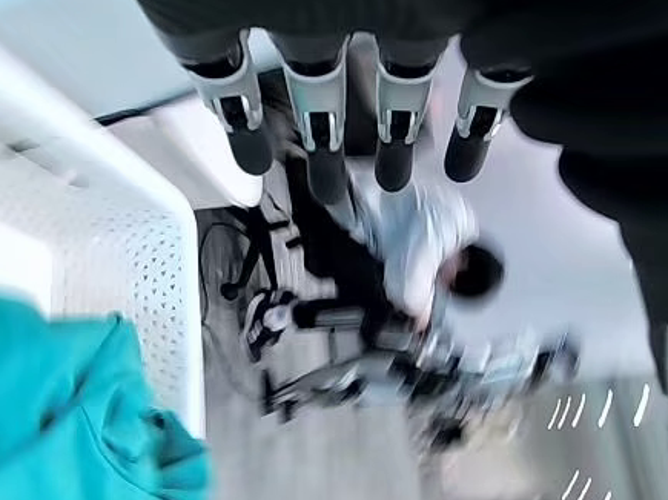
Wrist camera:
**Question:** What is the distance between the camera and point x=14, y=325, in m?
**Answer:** 0.293 metres.

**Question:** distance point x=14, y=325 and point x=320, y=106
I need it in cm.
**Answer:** 23.7 centimetres.

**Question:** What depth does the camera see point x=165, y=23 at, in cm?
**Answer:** 8.9 centimetres.

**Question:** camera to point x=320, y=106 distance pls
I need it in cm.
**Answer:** 15.9 centimetres.

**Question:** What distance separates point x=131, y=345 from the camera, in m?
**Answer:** 0.335 metres.

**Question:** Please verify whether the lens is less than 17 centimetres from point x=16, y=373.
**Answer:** Nope.

